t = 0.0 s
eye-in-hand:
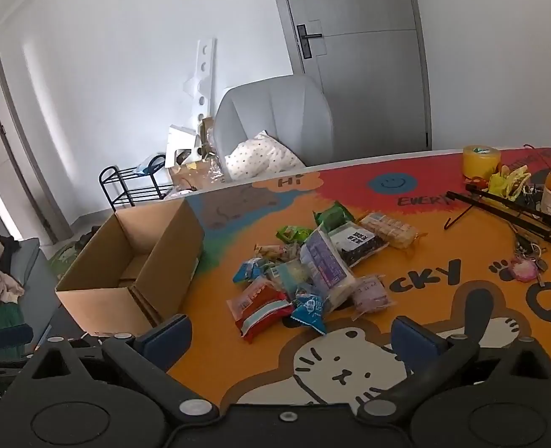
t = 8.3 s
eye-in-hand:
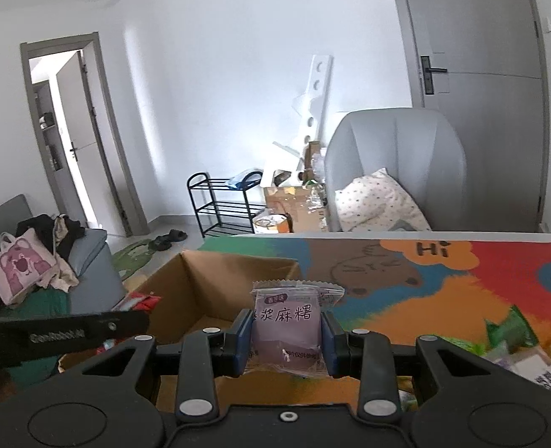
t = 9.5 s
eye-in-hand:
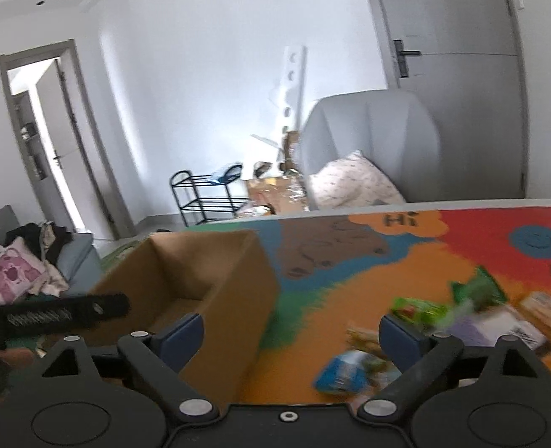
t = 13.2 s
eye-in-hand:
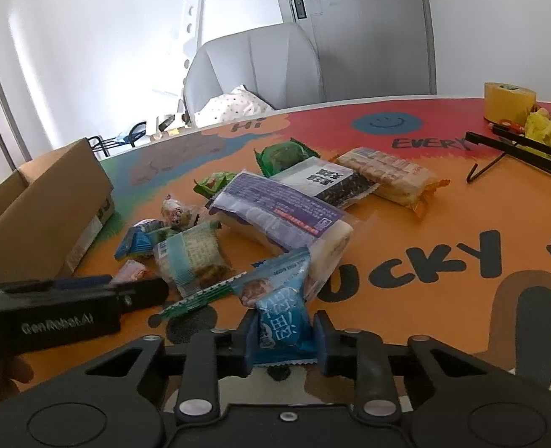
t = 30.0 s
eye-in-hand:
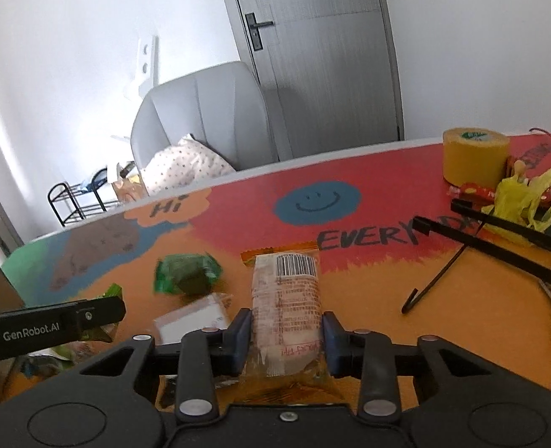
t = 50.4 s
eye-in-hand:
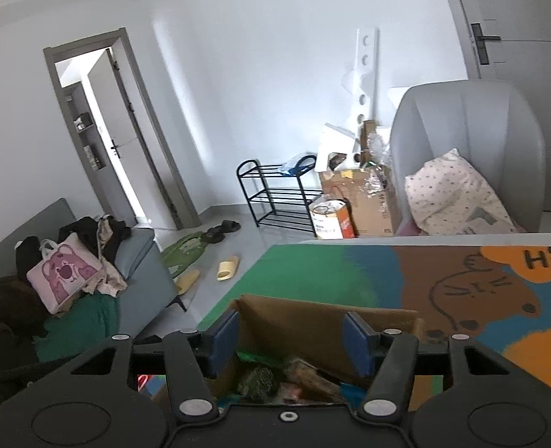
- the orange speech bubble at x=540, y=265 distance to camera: 11 inches
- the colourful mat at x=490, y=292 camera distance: 11 inches
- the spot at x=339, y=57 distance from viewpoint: 66 inches
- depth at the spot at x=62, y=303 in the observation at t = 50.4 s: 51 inches
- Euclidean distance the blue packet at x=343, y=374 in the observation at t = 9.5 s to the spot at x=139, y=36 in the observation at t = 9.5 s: 109 inches
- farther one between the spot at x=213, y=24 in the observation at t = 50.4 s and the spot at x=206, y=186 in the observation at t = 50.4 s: The spot at x=206, y=186 in the observation at t = 50.4 s
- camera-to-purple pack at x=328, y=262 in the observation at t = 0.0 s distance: 14 inches
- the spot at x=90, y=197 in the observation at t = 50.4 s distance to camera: 84 inches
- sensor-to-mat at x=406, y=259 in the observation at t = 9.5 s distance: 15 inches
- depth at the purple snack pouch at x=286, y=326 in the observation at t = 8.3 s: 5 inches
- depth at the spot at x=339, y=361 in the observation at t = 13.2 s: 4 inches
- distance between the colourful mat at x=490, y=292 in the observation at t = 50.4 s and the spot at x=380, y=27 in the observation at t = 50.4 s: 67 inches
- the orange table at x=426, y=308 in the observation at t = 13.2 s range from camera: 6 inches
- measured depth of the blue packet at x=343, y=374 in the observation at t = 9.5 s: 9 inches
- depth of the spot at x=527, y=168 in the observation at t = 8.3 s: 57 inches
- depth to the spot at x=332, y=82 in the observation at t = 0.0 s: 75 inches
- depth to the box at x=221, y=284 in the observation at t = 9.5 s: 10 inches
